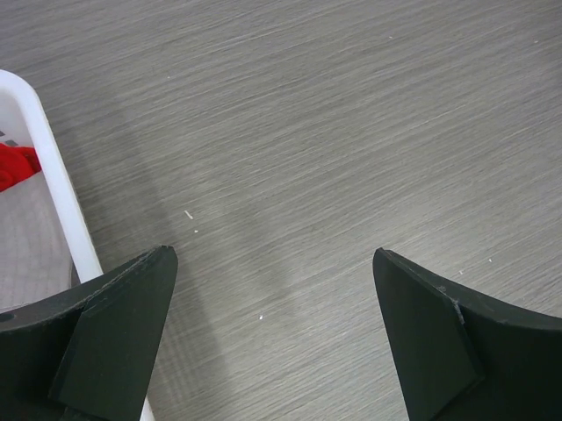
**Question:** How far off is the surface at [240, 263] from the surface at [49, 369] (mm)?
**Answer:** 261 mm.

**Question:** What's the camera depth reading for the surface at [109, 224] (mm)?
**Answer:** 324 mm.

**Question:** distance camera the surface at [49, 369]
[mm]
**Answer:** 67 mm.

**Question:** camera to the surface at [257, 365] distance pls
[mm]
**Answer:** 313 mm.

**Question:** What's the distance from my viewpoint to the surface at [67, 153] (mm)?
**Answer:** 332 mm.

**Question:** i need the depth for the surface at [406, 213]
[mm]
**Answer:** 349 mm.

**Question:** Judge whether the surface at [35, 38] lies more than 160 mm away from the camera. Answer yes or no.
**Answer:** Yes.

